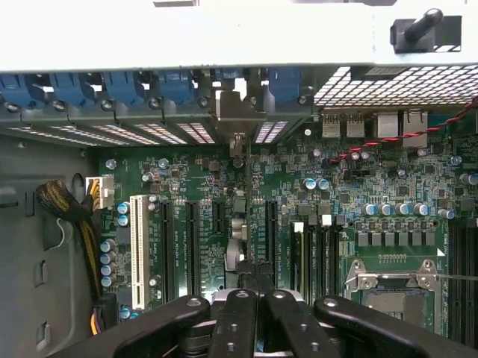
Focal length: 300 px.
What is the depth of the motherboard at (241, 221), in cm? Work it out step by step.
Physical size ~ 28.0 cm
Edges: (102, 215), (458, 232)
Size in pixels = sqrt((458 - 102)**2 + (232 - 215)**2) = 356 px
Distance = focal length * physical size / size in pixels = 300 * 28.0 / 356 = 23.6 cm
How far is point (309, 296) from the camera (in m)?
0.228
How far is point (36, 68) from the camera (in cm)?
8.1
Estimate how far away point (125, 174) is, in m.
0.231
